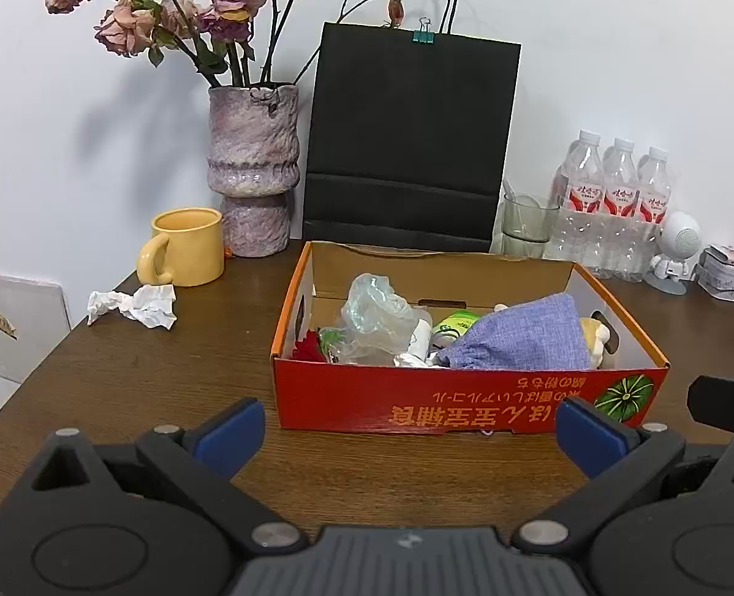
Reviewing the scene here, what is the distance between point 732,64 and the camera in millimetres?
522

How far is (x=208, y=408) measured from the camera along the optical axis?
372mm

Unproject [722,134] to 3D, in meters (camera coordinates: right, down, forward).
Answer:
(0.615, -0.288, 0.585)

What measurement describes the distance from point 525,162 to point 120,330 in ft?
2.013

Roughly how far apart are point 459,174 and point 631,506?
1.786 ft

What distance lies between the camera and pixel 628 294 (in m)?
0.631

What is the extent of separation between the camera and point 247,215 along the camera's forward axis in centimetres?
62.1

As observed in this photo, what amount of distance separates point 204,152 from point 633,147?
685 mm

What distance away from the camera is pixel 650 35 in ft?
1.752

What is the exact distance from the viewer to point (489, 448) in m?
0.348

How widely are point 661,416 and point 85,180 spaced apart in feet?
3.151

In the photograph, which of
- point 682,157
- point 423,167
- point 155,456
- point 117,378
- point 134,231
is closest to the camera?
point 155,456

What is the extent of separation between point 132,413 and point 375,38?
501mm

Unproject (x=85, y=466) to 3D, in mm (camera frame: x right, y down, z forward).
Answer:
(-55, 32, 72)

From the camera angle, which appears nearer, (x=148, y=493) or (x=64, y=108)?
(x=148, y=493)

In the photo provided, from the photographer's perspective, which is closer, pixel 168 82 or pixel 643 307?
pixel 643 307

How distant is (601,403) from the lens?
34.5 centimetres

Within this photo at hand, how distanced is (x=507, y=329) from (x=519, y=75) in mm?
431

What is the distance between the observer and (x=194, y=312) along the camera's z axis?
1.674 feet

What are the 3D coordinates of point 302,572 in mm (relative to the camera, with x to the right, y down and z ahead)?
(-9, 36, 52)

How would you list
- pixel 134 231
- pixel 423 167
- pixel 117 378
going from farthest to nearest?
pixel 134 231, pixel 423 167, pixel 117 378

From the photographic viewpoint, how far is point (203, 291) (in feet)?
1.814

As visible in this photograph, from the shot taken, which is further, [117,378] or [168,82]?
[168,82]
